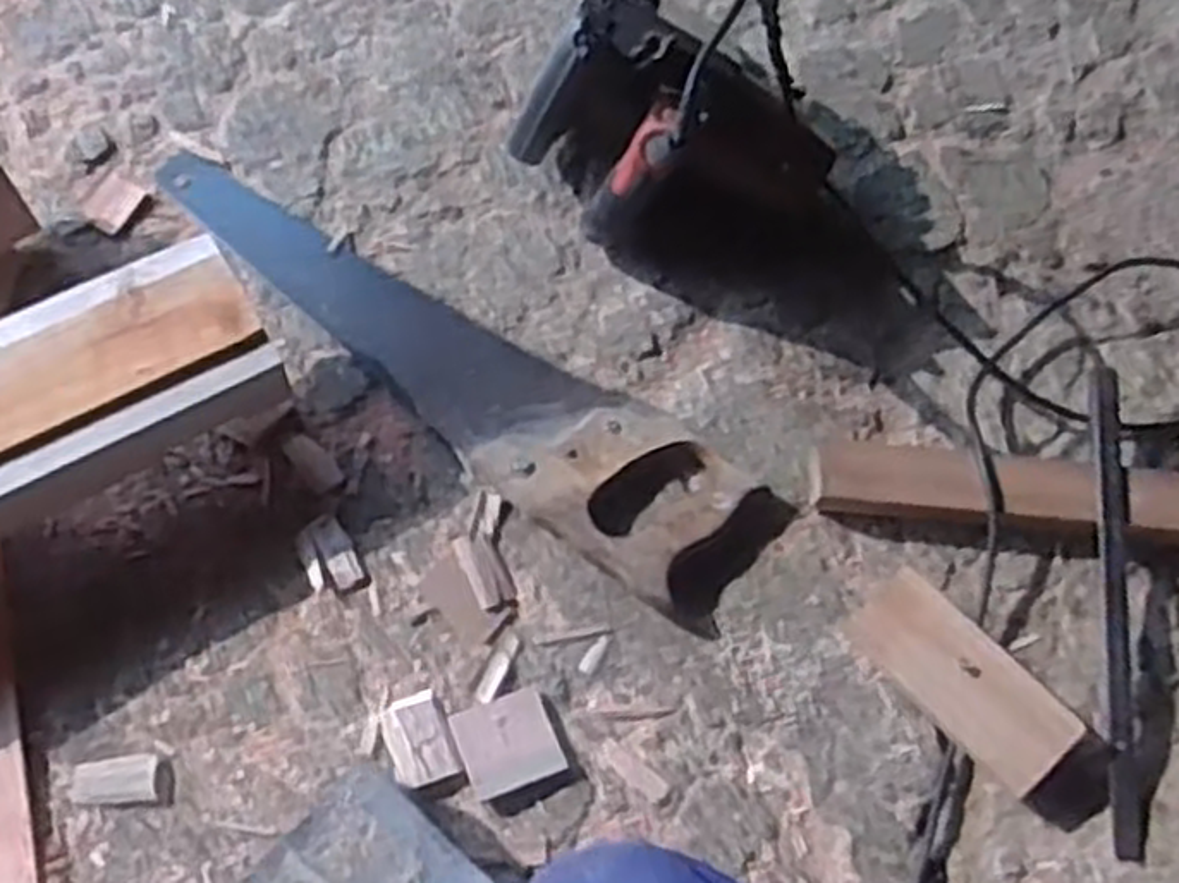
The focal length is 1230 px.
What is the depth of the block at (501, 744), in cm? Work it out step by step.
Edge pixels: (461, 760), (552, 723)
True size ≈ 6.2 cm
Size in the image = √((552 − 461)² + (760 − 723)²) = 98 px
Depth = focal length × true size ÷ size in the image = 1230 × 6.2 ÷ 98 = 77.8 cm
